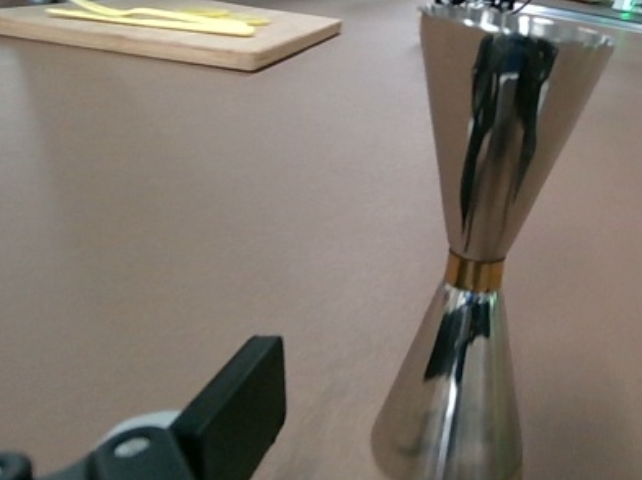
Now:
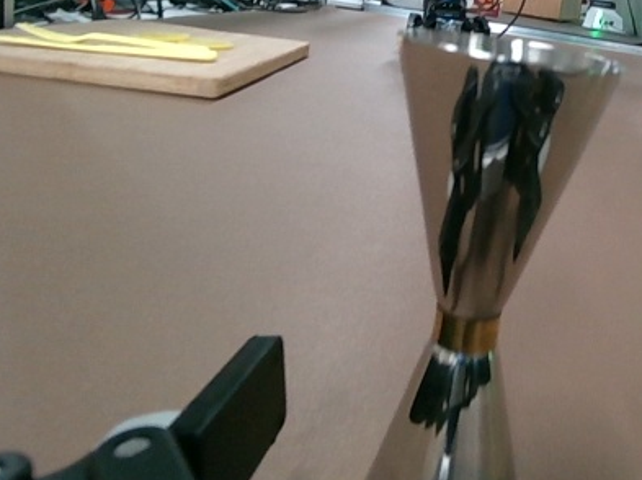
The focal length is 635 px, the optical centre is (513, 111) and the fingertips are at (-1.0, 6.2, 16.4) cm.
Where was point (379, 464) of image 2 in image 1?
[396, 390]
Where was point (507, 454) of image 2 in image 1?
[510, 405]
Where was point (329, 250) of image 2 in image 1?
[356, 212]
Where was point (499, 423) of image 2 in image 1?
[502, 370]
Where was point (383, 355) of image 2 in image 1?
[402, 303]
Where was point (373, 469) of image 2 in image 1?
[389, 397]
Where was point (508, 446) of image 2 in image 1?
[512, 397]
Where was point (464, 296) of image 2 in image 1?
[473, 240]
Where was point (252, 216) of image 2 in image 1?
[286, 180]
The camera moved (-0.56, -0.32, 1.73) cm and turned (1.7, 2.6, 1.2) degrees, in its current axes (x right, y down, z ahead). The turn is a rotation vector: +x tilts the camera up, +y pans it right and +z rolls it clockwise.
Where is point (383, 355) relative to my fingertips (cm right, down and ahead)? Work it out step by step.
Same point in image 1: (402, 303)
Lens distortion: small
Without the rotation = (402, 303) rotated by (-1.7, -2.6, -1.2) degrees = (375, 328)
Shift in y = 328 - 355 = -27 px
Pixels from centre = 328 - 111 = 217 px
Depth = (focal length · move down - pixels from centre · move ahead) / shift = (635 · (-0.32) - 217 · 1.73) / (-27) = (-203.2 - 375.41) / (-27) = -578.61 / (-27) = 21.4 cm
Right of the camera = (x - centre x) · depth / focal length = (383 - 513) · 21.4 / 635 = -4.4 cm
Down from the camera = (y - centre y) · depth / focal length = (355 - 111) · 21.4 / 635 = 8.2 cm
From the fingertips = (right, down, depth) - fingertips = (-4.4, 8.2, 21.4) - (-1.0, 6.2, 16.4) = (-3.4, 2.0, 5.0) cm
Between the fingers? no
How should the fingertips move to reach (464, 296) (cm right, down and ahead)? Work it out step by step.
Same point in image 1: (473, 240)
Lens distortion: small
Without the rotation = (473, 240) rotated by (-1.7, -2.6, -1.2) degrees = (447, 261)
Shift in y = 261 - 296 = -35 px
Pixels from centre = 261 - 111 = 150 px
Depth = (focal length · move down - pixels from centre · move ahead) / shift = (635 · (-0.32) - 150 · 1.73) / (-35) = (-203.2 - 259.5) / (-35) = -462.7 / (-35) = 13.2 cm
Right of the camera = (x - centre x) · depth / focal length = (464 - 513) · 13.2 / 635 = -1.0 cm
Down from the camera = (y - centre y) · depth / focal length = (296 - 111) · 13.2 / 635 = 3.8 cm
From the fingertips = (right, down, depth) - fingertips = (-1.0, 3.8, 13.2) - (-1.0, 6.2, 16.4) = (0.0, -2.4, -3.2) cm
Between the fingers? no
